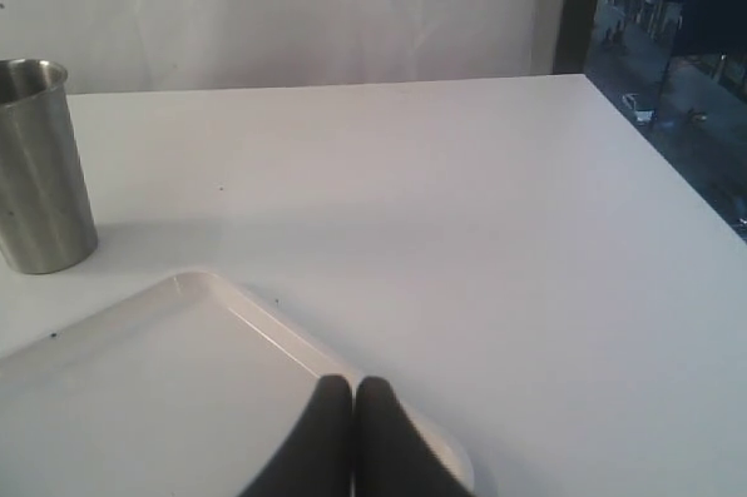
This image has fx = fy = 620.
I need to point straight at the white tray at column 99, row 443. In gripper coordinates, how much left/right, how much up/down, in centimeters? 12 cm to the left and 12 cm down
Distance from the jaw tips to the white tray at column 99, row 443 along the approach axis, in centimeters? around 16 cm
